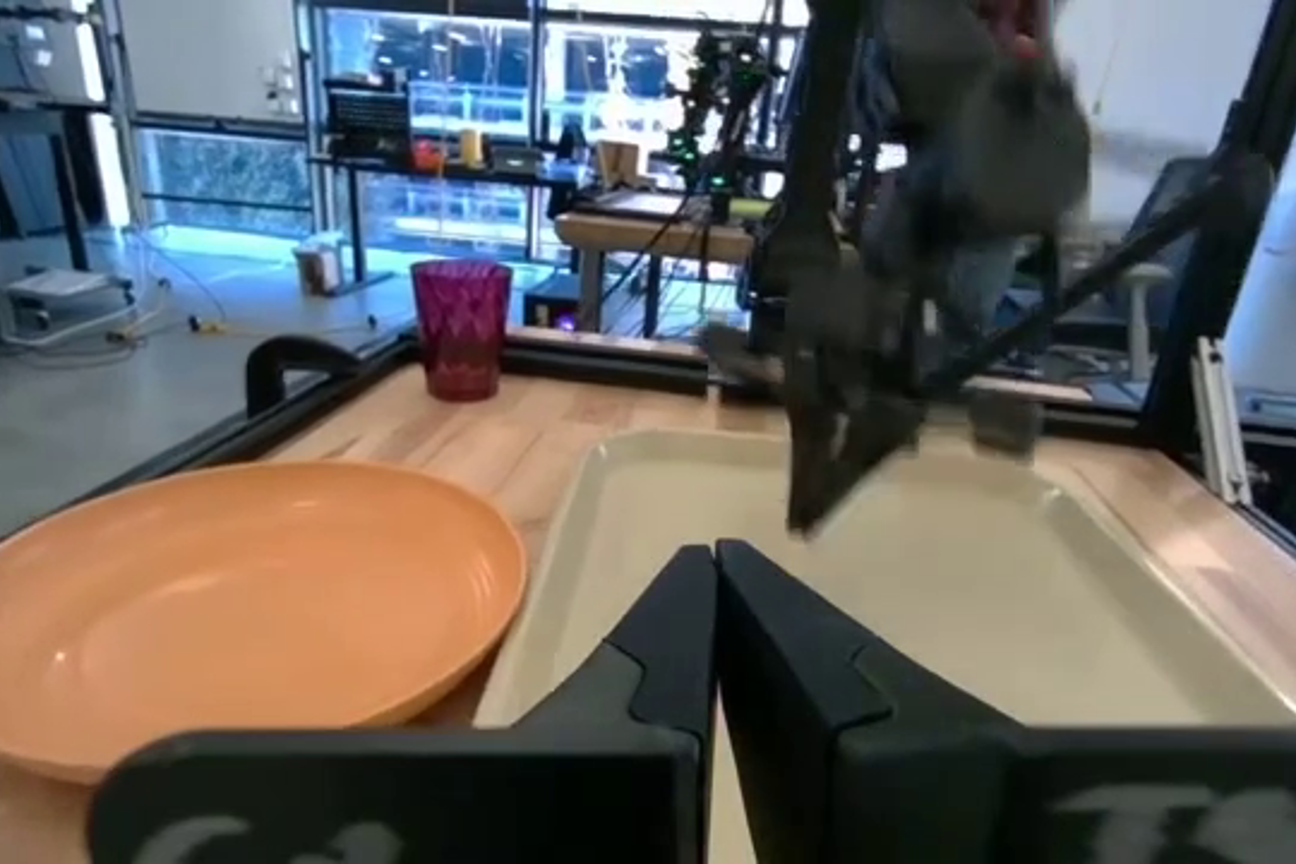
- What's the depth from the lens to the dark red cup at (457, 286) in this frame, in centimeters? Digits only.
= 65.3
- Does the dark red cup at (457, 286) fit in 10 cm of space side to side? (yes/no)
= yes
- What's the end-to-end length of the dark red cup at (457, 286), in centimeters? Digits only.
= 12.1
